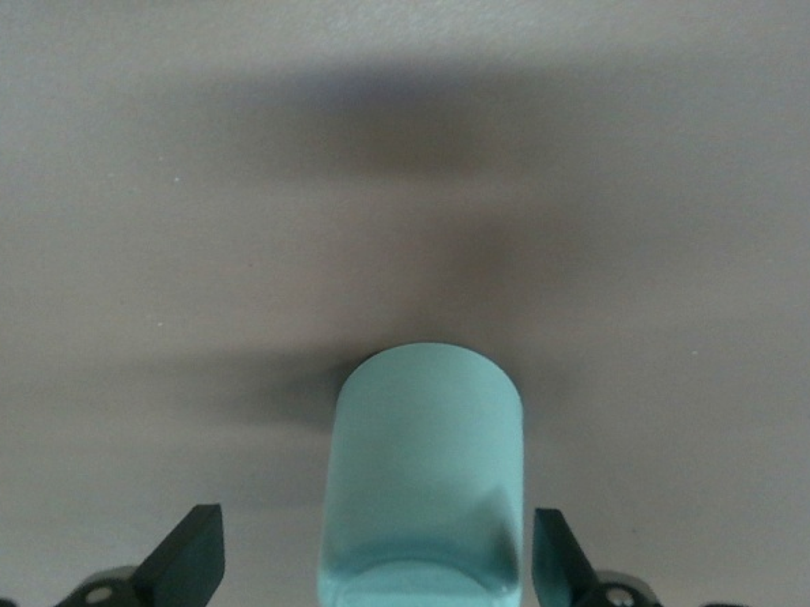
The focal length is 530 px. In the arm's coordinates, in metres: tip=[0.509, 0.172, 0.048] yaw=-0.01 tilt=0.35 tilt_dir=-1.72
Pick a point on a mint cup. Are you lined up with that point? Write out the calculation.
Mint cup: pixel (421, 497)
Going straight down, the gripper lands at: (383, 520)
Error right in the image ≈ 0.012 m
Error up in the image ≈ 0.022 m
Image right, in the arm's axes = (cos(yaw), sin(yaw)) = (cos(-0.01), sin(-0.01)) = (1.000, -0.010)
Image up, in the arm's axes = (-sin(yaw), cos(yaw)) = (0.010, 1.000)
Move = error right × image right + error up × image up = 0.012 × (1.000, -0.010) + 0.022 × (0.010, 1.000) = (0.012, 0.022) m
New position = tip + move = (0.509, 0.172) + (0.012, 0.022) = (0.521, 0.194) m
Length of the move = √(0.012² + 0.022²) = 0.025 m
Lined up (within 0.02 m)? 0.025 ≥ 0.02, so no
